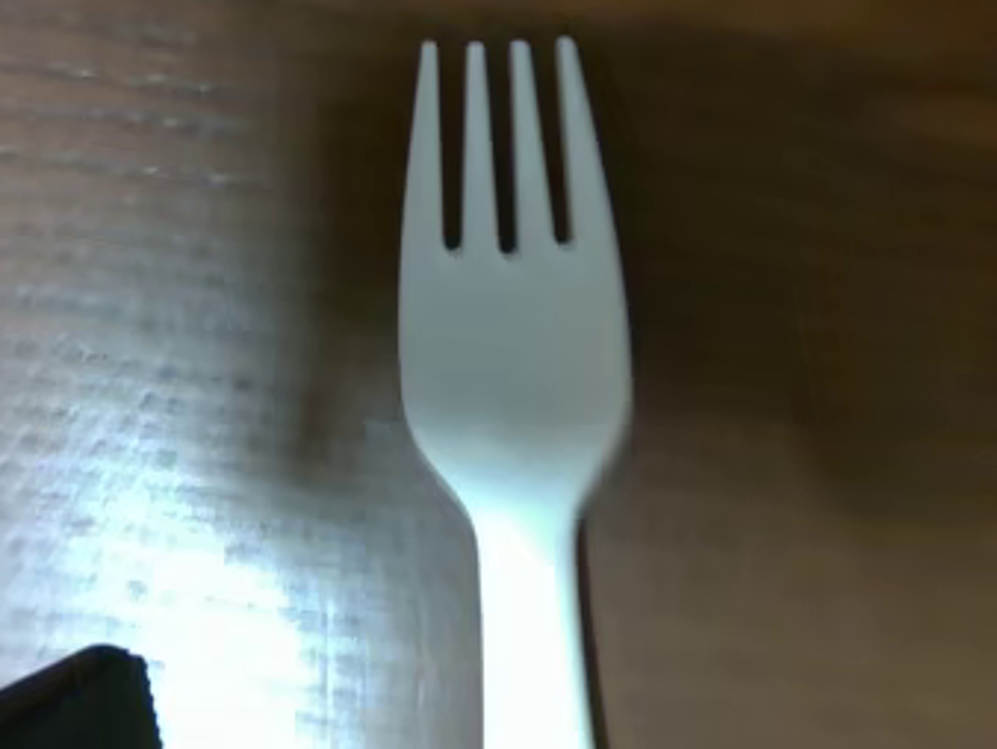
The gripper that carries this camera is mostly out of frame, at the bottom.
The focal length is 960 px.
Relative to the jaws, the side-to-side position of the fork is 0.4 inches left.
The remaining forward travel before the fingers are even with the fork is 1.4 inches.
